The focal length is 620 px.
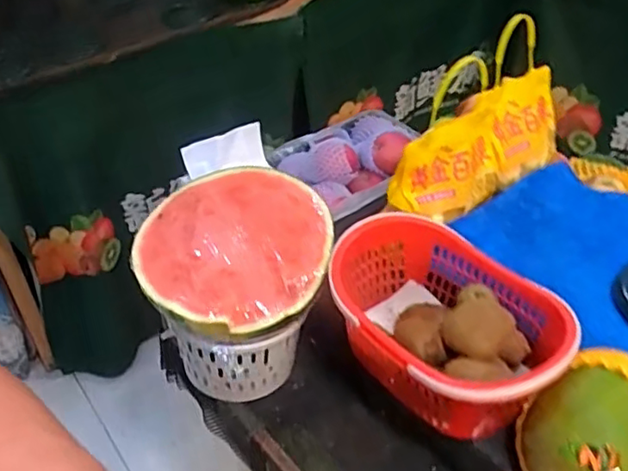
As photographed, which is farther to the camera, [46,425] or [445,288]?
[445,288]

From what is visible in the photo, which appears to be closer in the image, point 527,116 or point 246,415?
point 246,415

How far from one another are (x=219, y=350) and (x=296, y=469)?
16.4cm

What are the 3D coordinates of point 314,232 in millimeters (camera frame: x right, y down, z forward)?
(0, -3, 711)

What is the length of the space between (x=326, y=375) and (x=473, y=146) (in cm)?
36.6

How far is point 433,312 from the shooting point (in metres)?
0.748

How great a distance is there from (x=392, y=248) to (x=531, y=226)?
0.595 feet

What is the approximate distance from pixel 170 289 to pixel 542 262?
0.441 m

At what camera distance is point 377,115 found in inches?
47.27

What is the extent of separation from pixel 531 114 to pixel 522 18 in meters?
0.146

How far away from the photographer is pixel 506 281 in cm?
72.1

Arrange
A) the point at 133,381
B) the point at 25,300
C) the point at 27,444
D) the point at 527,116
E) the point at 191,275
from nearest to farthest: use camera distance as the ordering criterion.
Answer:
the point at 27,444, the point at 191,275, the point at 527,116, the point at 25,300, the point at 133,381

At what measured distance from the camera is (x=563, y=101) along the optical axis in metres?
2.145

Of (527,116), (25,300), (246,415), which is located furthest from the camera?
(25,300)

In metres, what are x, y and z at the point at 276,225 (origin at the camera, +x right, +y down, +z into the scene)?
(-0.044, -0.012, 0.727)

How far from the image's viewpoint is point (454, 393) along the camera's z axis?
58.3 cm

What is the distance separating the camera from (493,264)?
2.414ft

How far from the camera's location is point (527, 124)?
0.935 meters

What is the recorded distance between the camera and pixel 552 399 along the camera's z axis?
0.607m

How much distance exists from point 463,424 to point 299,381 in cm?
25.8

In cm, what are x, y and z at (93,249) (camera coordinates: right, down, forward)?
(-61.1, 3.8, 167.3)

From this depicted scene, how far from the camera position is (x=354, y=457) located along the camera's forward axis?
0.751 metres

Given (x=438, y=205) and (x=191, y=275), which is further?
(x=438, y=205)
